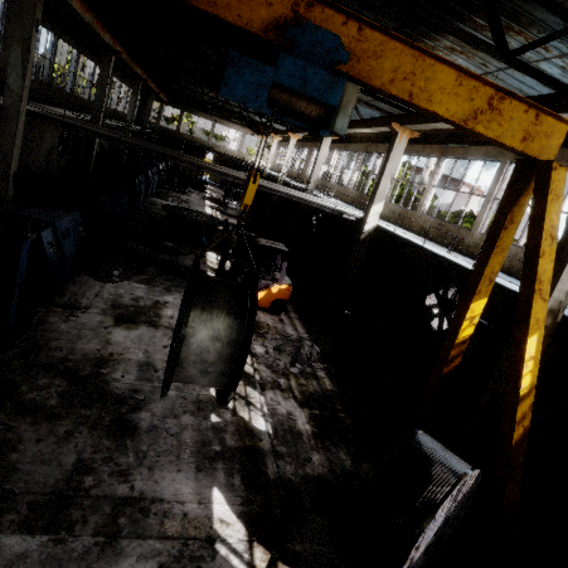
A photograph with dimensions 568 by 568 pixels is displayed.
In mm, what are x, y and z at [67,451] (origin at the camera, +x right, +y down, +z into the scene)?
(-3235, 2503, 6343)

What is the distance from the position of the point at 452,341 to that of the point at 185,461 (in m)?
5.55

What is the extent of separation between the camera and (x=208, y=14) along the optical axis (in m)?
4.77

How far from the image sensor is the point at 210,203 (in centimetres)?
3607

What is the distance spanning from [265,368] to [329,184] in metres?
22.8

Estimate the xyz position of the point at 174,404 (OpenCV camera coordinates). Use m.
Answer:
(-2.12, 2.35, 8.12)

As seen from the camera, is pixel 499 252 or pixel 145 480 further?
pixel 499 252

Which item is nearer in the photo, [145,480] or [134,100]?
[145,480]

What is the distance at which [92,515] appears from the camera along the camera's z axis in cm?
549

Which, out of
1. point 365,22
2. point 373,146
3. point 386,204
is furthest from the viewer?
point 373,146

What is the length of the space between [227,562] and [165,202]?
2696cm

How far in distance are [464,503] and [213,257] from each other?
50.5 ft

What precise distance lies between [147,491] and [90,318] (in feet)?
18.3

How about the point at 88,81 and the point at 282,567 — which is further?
the point at 88,81

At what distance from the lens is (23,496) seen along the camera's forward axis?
548 centimetres

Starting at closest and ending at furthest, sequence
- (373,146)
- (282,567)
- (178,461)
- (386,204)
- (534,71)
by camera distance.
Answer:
1. (282,567)
2. (178,461)
3. (534,71)
4. (386,204)
5. (373,146)

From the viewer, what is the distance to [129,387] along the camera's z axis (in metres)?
8.22

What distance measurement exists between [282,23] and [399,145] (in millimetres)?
11005

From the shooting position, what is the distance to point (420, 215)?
17.7 m

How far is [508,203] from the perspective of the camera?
679cm

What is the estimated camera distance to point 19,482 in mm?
5645

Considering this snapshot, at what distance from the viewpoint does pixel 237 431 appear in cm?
791

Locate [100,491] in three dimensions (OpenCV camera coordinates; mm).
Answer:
(-2536, 2875, 5853)
